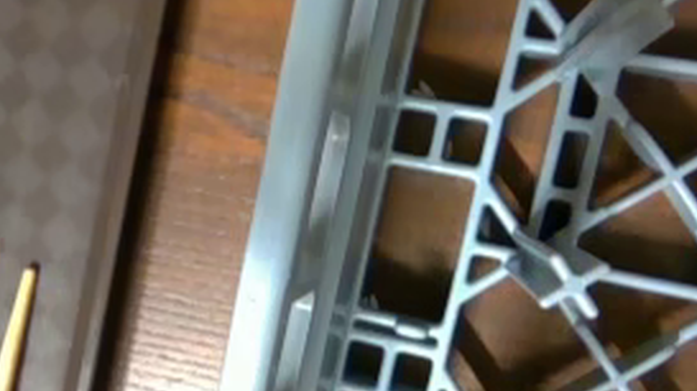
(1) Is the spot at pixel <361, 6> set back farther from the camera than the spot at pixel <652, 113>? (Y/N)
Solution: N
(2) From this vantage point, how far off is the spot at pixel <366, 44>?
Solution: 7.4 in
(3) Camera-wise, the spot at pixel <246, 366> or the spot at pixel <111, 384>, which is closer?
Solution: The spot at pixel <246, 366>
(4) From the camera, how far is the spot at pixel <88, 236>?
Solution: 10.4 in
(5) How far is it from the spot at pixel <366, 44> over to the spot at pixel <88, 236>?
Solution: 5.0 in
